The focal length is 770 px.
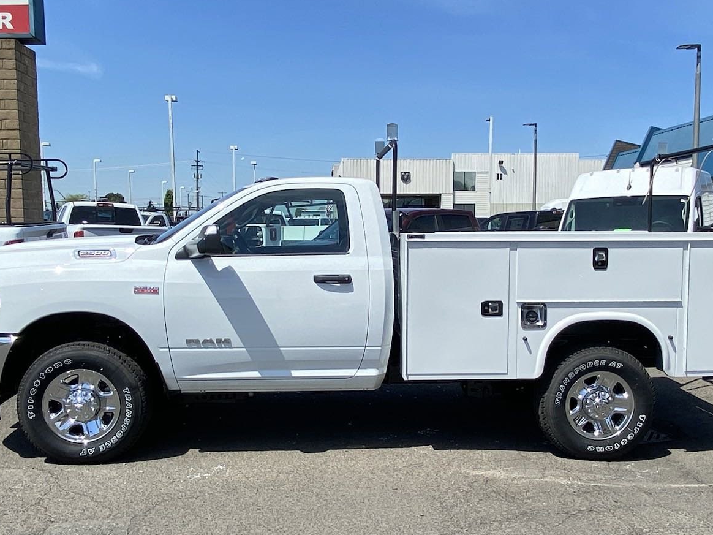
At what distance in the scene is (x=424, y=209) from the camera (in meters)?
17.6

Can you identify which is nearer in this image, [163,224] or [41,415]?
[41,415]

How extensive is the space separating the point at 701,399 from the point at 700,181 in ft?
17.9

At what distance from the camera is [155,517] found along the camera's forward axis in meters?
4.45

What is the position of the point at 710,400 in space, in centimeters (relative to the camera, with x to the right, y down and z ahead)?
(339, 127, 722)

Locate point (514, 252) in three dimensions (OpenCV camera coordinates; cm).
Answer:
(110, -10, 530)

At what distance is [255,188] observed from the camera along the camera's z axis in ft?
17.9

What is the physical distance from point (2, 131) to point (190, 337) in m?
9.41

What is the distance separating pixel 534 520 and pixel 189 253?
2791 mm

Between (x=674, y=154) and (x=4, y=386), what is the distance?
6337mm

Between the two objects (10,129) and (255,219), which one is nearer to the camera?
(255,219)

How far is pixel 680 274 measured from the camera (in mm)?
5365

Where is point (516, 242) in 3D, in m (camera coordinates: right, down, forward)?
(1.11, -0.17, 5.29)

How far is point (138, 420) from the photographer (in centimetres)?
528

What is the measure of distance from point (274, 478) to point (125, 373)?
1.24 meters

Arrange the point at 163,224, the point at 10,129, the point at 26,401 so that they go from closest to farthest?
the point at 26,401, the point at 10,129, the point at 163,224

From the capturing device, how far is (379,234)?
214 inches

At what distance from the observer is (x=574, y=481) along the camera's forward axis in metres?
5.04

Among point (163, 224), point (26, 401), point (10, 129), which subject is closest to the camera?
point (26, 401)

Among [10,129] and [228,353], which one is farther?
[10,129]

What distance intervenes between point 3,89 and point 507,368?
1087 centimetres

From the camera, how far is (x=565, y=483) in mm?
5000

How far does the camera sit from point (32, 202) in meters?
13.3
